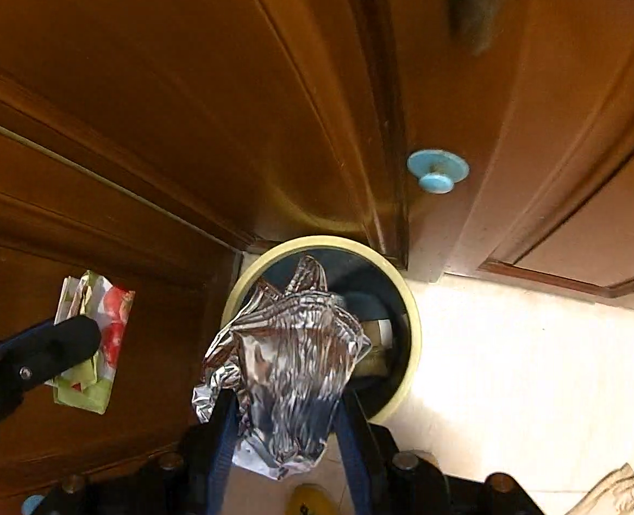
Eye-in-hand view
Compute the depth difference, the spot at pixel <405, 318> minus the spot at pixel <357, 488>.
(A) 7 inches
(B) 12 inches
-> (B)
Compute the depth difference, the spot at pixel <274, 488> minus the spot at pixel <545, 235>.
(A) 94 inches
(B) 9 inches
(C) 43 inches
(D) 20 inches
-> (B)
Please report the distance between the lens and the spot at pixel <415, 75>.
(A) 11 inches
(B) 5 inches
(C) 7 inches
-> (B)
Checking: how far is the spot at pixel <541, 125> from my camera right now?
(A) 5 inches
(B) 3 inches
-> (A)
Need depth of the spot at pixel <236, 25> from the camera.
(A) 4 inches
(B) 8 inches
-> (A)
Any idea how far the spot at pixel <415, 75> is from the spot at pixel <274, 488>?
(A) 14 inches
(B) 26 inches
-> (B)
